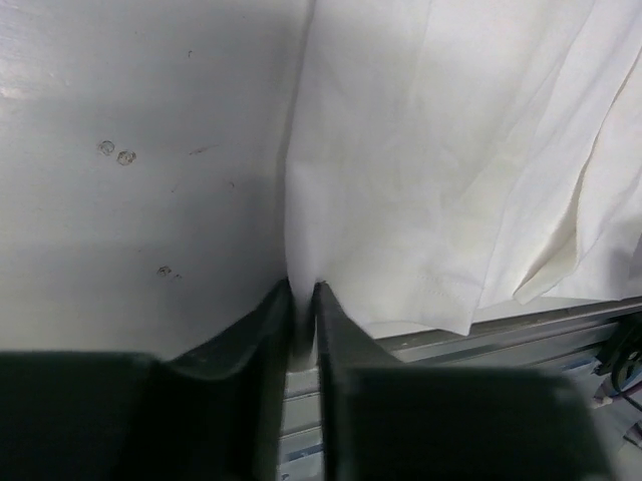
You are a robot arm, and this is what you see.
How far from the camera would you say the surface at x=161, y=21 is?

about 4 in

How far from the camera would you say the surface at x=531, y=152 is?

about 7 in

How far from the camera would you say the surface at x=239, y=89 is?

about 4 in

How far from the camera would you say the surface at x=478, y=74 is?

about 6 in

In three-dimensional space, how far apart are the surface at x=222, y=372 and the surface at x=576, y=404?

about 2 in

